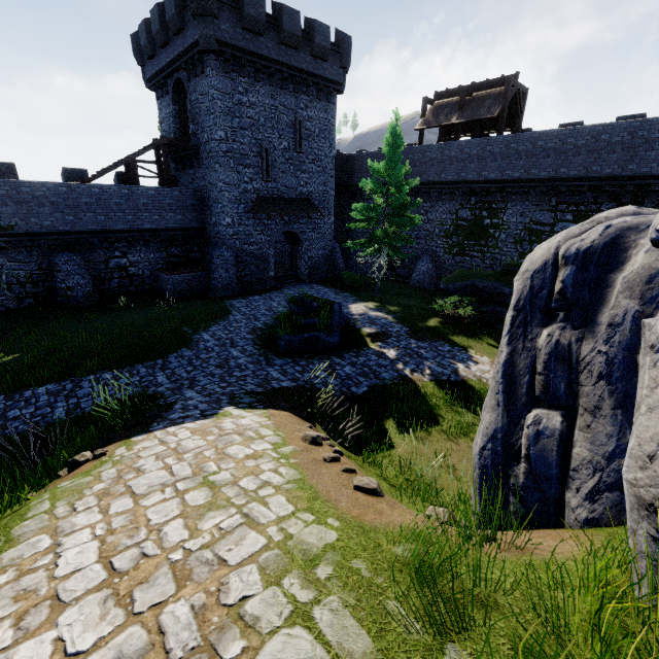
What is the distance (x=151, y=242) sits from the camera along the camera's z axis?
22188mm

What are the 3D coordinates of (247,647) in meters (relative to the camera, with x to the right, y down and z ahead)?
(-0.45, 1.74, 1.81)

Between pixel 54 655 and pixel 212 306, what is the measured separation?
1853 cm

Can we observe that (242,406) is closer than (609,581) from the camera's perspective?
No

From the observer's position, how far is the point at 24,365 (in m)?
12.1

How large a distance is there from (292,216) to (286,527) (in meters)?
24.5

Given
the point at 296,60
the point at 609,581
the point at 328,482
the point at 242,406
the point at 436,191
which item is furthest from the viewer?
the point at 436,191

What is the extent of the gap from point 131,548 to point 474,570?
2.60 m

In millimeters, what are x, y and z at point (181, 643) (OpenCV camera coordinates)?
(-832, 1766, 1855)

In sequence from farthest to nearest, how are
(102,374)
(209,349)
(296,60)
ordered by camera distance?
(296,60)
(209,349)
(102,374)

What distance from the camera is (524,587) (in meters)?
2.11

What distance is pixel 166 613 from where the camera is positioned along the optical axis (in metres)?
2.05

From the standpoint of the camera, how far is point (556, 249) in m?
4.30

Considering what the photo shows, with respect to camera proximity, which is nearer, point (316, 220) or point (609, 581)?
point (609, 581)

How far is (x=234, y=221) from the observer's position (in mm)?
21953

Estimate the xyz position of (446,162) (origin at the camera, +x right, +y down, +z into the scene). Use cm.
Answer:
(836, -1197, 2358)

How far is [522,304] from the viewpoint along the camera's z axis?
4.39 meters

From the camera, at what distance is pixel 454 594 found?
6.43 feet

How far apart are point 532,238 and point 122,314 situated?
25191 millimetres

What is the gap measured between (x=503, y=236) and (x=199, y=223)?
2113 cm

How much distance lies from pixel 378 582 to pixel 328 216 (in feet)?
90.1

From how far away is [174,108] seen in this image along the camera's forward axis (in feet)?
76.5

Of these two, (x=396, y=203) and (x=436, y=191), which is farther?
(x=436, y=191)
